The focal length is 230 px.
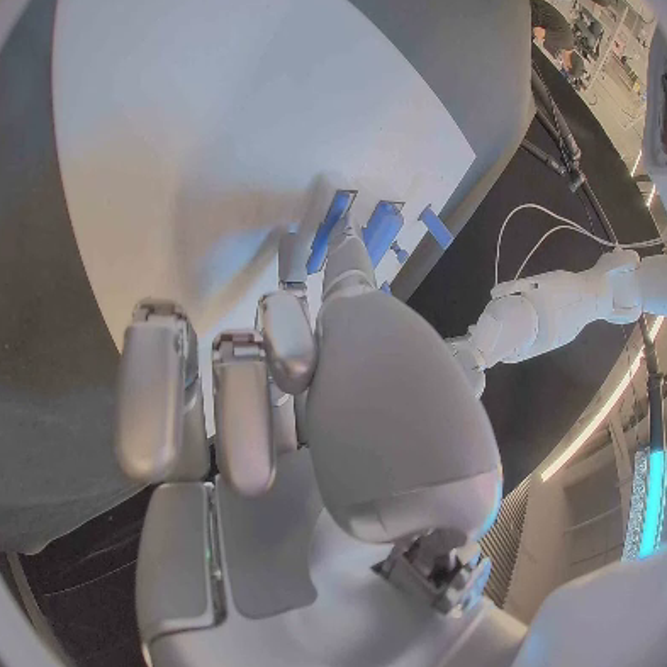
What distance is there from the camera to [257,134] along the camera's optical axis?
0.071m

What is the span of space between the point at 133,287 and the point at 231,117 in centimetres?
6.9

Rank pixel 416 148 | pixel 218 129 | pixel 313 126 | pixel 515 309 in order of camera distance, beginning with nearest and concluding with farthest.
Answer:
1. pixel 218 129
2. pixel 313 126
3. pixel 416 148
4. pixel 515 309

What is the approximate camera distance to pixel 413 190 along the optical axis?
0.189 metres

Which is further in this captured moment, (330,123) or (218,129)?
(330,123)

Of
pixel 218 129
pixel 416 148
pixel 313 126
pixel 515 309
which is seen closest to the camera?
pixel 218 129

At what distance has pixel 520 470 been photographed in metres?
0.872

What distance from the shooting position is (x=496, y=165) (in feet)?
1.250

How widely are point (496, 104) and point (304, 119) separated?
0.275 metres

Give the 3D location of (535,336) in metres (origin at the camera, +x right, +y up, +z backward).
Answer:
(0.324, -0.011, -0.285)

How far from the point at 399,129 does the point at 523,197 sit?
0.654 meters

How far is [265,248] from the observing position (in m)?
0.120

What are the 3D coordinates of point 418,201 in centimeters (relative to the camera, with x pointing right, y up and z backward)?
(8.8, 10.8, -21.1)

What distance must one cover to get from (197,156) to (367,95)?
82 mm

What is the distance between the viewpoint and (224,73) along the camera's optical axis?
0.156 ft

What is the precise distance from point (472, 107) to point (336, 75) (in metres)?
0.180

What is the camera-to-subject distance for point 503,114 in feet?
0.696

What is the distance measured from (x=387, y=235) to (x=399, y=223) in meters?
0.011

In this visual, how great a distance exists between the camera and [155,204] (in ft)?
0.202

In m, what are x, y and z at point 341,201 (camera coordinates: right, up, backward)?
(0.005, 0.058, -0.116)

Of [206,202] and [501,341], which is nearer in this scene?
[206,202]

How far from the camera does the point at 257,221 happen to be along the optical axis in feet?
0.338

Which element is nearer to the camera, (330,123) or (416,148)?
(330,123)
